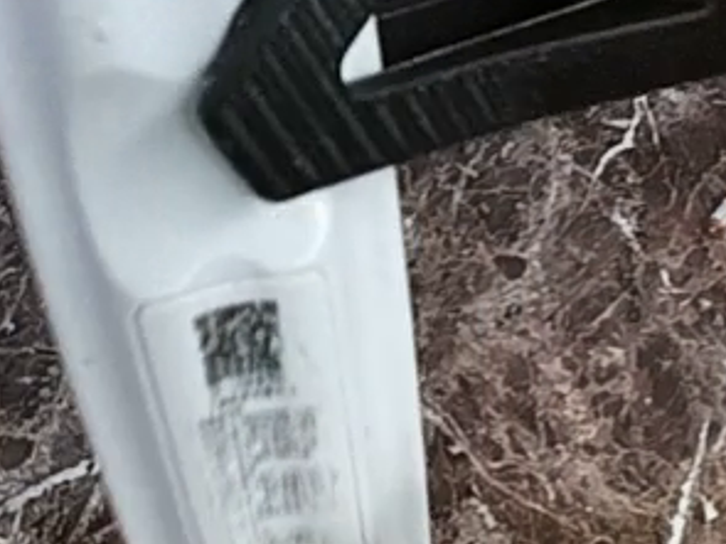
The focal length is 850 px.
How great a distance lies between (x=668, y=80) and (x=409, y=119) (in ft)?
0.115

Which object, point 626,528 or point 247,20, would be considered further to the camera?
point 626,528

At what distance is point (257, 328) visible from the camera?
0.105 metres

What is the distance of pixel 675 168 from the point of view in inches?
18.97

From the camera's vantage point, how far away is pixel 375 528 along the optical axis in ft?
0.419

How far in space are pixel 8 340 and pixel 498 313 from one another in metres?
0.225

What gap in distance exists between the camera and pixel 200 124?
0.293 ft

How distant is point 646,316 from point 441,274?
10.8 cm

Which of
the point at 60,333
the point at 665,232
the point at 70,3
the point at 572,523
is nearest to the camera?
the point at 70,3

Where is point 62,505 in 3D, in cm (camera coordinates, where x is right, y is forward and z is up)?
(-11.5, 30.9, -9.4)

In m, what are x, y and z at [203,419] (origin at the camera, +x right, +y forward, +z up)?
(-0.021, 0.110, -0.020)

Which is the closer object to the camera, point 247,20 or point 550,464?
point 247,20

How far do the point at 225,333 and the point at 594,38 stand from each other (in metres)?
0.058

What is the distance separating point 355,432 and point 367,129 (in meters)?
0.045

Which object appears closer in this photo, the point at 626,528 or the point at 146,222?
the point at 146,222

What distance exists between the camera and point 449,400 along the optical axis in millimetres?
369

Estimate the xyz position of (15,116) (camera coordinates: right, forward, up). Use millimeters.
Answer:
(-40, 91, 18)

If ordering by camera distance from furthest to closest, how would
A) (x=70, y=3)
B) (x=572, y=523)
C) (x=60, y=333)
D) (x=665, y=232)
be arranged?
(x=665, y=232), (x=572, y=523), (x=60, y=333), (x=70, y=3)

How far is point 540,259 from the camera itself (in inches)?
16.67

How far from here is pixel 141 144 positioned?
3.65 inches

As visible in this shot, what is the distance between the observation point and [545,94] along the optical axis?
9.9 cm

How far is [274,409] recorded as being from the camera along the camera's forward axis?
11.1 centimetres

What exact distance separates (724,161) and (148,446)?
46.8 centimetres
